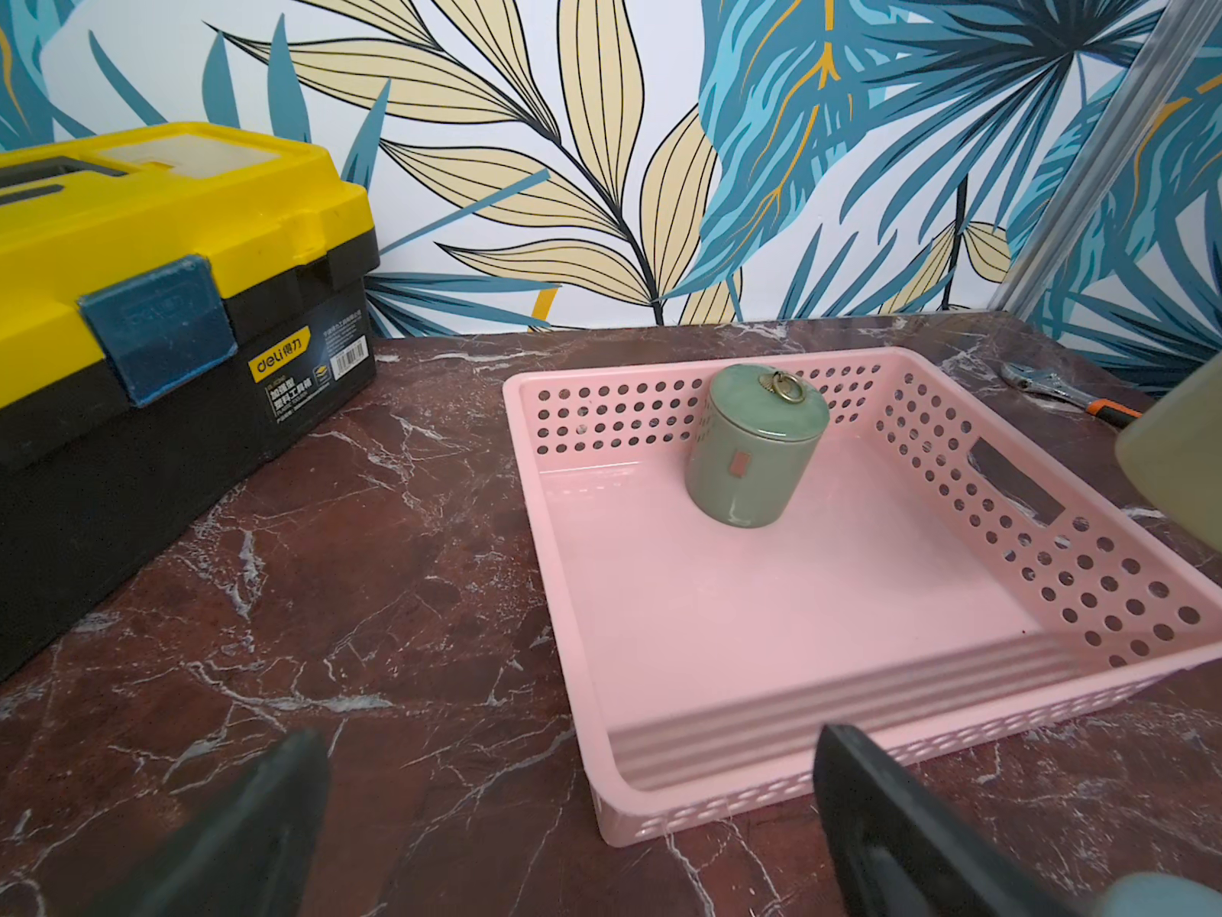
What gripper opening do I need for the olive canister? 75 mm
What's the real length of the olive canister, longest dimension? 108 mm
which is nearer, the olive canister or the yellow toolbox The yellow toolbox
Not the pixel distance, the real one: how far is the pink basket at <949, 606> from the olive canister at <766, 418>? 174 mm
